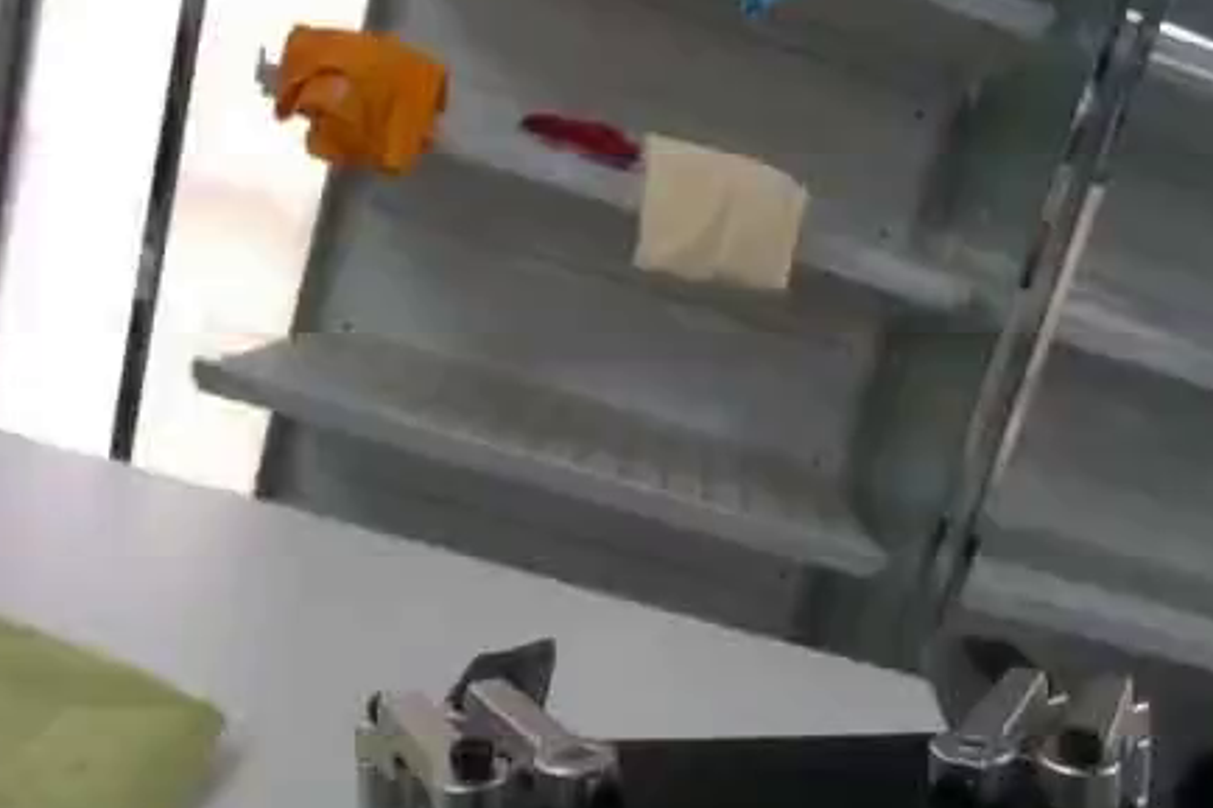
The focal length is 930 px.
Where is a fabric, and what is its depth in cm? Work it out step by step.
Location: (356, 82)
Opposite edges: (276, 83), (441, 114)
Size in the image = sqrt((441 - 276)^2 + (114 - 83)^2) = 168 px
Physical size: about 19.4 cm
Depth = focal length * physical size / size in the image = 930 * 19.4 / 168 = 107.4 cm
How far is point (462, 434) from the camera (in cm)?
116.8
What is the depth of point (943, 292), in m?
1.18
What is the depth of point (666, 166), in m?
1.11
